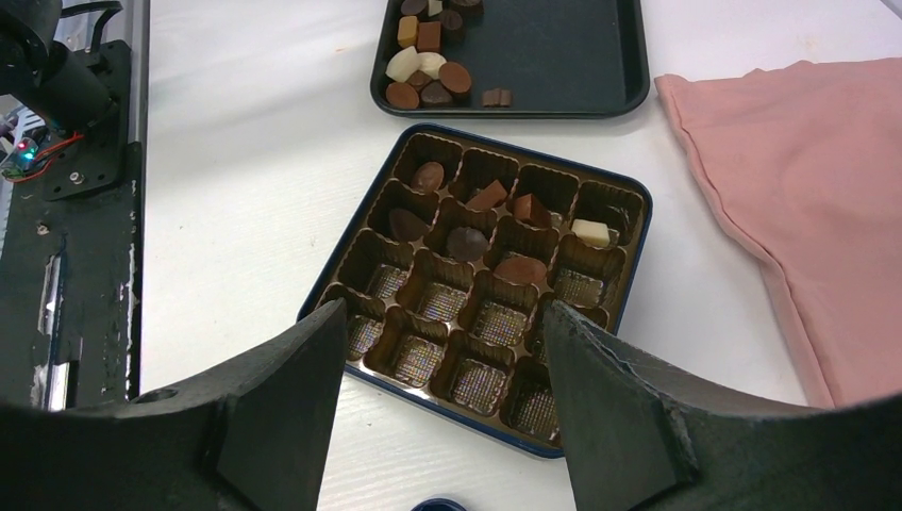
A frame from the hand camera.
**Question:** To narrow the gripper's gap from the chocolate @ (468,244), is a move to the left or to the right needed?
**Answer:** right

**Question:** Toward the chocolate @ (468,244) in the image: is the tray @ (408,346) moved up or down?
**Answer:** up

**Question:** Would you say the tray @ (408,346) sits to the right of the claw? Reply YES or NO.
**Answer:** NO

